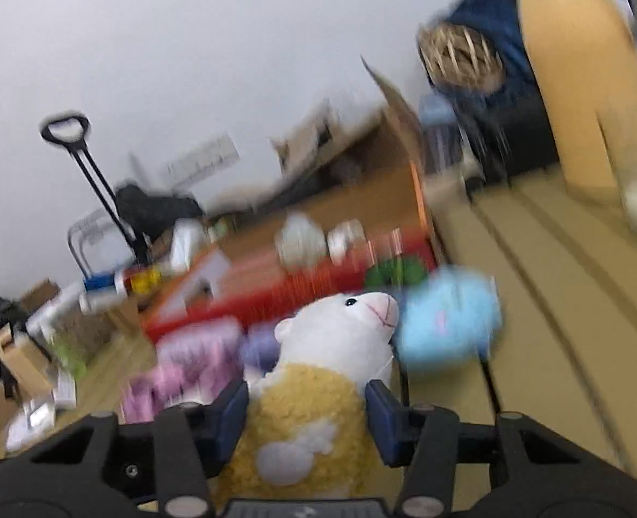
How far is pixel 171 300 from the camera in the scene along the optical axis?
18.88 inches

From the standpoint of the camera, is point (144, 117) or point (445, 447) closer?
point (445, 447)

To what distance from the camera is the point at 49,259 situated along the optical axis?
133.8 cm

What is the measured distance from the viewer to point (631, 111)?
0.238m

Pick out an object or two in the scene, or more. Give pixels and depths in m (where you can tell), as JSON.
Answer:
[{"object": "trolley handle", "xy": [90, 175]}, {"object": "yellow thermos jug", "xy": [582, 83], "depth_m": 0.313}, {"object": "wood-slat table", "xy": [576, 283], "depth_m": 0.270}, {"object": "plain white wall", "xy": [198, 13], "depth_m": 0.946}, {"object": "socket strip", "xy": [203, 159], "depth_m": 1.137}]

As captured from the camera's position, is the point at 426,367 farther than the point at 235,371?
No

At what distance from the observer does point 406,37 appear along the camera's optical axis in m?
0.920

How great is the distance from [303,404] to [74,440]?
73mm

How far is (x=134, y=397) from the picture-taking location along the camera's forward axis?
0.320 meters

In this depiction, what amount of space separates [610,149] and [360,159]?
0.475 meters

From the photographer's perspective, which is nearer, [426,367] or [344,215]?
[426,367]

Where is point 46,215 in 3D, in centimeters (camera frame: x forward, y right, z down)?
(125.7, -101.8, -18.6)

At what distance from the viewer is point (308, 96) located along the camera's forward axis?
102.4cm

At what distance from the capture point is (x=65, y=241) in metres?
1.298

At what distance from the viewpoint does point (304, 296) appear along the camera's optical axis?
35.2 centimetres

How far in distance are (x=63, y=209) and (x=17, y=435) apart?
0.995 m

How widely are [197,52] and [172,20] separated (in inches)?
5.34

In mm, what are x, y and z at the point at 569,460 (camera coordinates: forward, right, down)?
(64, 53, 40)
